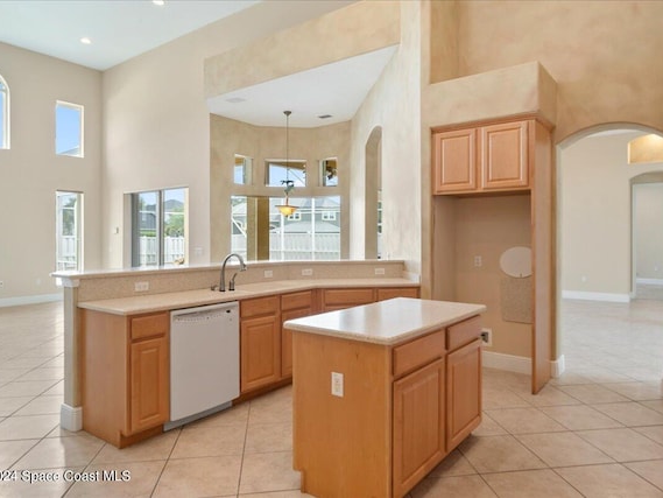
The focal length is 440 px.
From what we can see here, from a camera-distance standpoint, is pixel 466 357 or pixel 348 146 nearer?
pixel 466 357

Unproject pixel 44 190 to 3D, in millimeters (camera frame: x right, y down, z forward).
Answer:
(-5933, -1209, 9250)

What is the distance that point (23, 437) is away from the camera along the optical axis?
3.05 meters

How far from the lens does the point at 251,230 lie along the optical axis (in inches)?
340

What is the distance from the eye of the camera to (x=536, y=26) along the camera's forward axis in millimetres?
4274

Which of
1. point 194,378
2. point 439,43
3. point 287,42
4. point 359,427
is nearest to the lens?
point 359,427

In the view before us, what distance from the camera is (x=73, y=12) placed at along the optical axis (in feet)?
24.8

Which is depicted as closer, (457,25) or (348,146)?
(457,25)

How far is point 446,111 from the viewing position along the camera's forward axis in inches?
162

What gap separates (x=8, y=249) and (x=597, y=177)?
12.0m

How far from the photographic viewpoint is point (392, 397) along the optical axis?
2.03 metres

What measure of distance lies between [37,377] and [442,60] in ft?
16.8

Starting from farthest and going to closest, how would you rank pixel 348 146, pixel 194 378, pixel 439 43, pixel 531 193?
pixel 348 146 > pixel 439 43 > pixel 531 193 > pixel 194 378

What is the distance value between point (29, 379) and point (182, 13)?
6152mm

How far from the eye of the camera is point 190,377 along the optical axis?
3.13 m

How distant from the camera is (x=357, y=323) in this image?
2.31 m

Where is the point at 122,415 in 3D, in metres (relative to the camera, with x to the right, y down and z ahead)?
(-1.32, 1.06, 2.82)

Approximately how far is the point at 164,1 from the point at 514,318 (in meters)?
7.11

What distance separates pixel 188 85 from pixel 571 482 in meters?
8.16

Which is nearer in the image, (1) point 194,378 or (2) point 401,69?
(1) point 194,378

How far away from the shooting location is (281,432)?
10.1ft

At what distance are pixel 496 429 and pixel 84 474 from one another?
265 cm

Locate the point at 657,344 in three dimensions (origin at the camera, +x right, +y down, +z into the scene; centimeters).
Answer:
(412, 120, 534)
